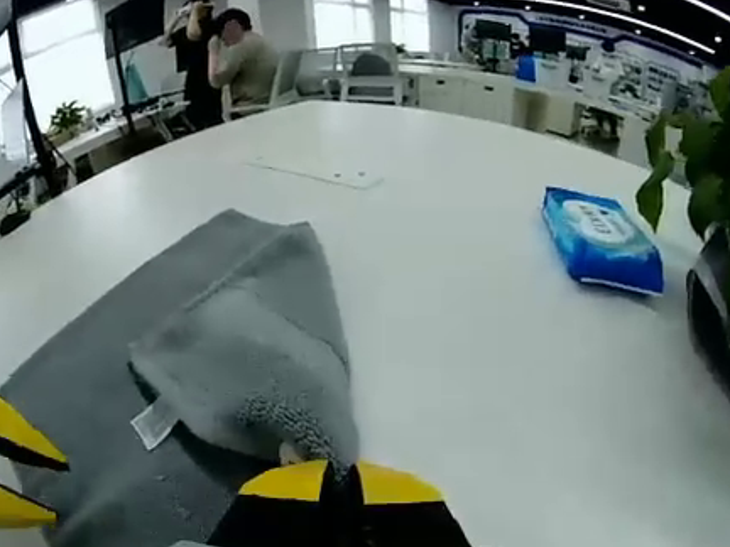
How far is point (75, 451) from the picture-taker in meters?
0.152

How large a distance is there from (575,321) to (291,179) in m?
0.427

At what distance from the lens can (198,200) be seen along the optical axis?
0.487 meters

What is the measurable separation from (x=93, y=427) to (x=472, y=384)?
253mm

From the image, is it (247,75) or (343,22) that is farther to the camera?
(343,22)

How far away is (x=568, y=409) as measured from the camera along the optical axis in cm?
19.1

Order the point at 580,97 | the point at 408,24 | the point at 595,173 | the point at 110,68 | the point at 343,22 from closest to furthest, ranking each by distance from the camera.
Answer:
1. the point at 595,173
2. the point at 580,97
3. the point at 110,68
4. the point at 343,22
5. the point at 408,24

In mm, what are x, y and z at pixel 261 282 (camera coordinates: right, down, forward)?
(-83, 7, 279)

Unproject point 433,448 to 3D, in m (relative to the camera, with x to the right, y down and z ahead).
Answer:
(0.039, 0.095, 0.178)

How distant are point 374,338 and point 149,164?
77.1 centimetres

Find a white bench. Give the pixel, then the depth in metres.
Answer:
[489, 303], 0.280 metres

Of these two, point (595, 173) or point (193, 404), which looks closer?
point (193, 404)

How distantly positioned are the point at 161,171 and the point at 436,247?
61.8 cm

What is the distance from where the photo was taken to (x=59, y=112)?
1896 millimetres

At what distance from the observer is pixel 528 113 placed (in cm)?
244.5

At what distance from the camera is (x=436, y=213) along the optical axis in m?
0.411

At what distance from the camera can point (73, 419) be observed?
172mm

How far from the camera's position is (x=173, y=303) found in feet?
0.888

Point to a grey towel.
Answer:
[227, 353]
